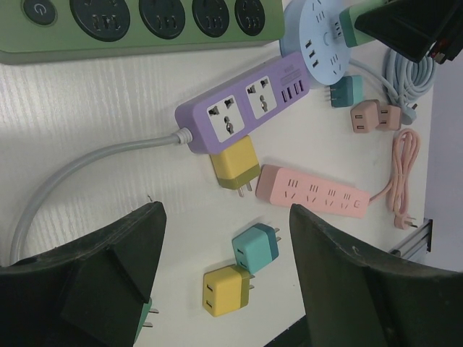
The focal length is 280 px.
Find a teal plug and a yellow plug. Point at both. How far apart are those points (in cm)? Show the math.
Teal plug: pixel (255, 246), depth ≈ 30.8 cm
Yellow plug: pixel (236, 166), depth ≈ 27.7 cm
Difference in the image plane ≈ 8.8 cm
Depth difference = 30.8 - 27.7 = 3.1 cm
Distance = √(difference in the image plane² + depth difference²) = √(8.8² + 3.1²) = 9.3 cm
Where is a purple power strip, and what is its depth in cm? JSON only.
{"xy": [286, 74], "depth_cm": 29.9}
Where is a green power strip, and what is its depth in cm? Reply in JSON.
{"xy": [44, 30], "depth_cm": 16.7}
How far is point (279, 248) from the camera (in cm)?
37.4
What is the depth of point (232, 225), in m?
0.317
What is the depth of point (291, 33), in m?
0.312
